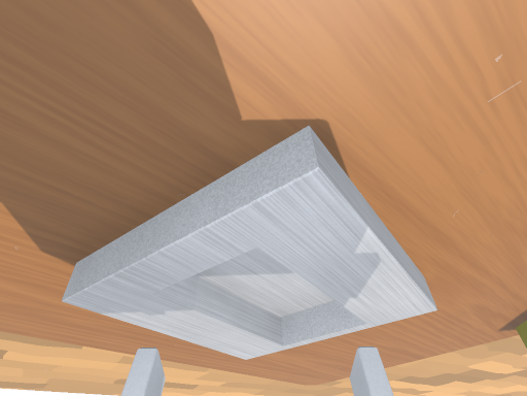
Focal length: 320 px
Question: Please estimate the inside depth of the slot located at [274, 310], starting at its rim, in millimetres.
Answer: 15

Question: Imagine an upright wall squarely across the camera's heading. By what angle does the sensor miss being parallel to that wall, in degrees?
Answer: 41

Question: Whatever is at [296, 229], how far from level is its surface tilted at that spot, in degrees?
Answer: 0

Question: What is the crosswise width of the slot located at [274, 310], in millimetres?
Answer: 48

